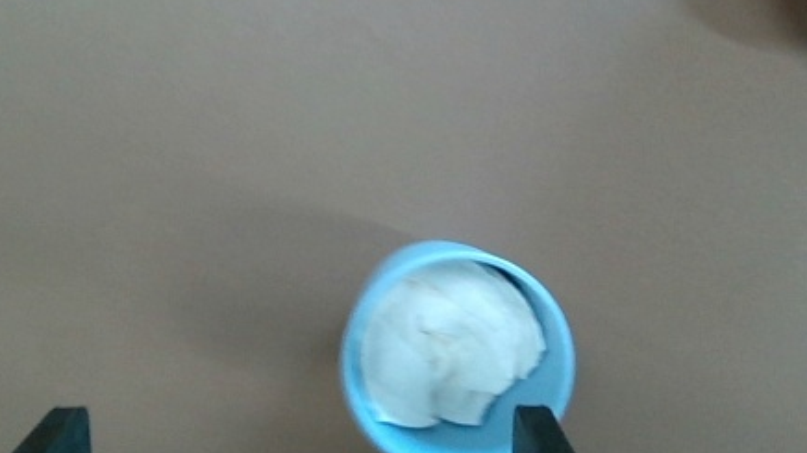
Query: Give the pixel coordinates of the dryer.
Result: No dryer in this image.
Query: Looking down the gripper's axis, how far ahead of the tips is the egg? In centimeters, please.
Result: No egg visible.
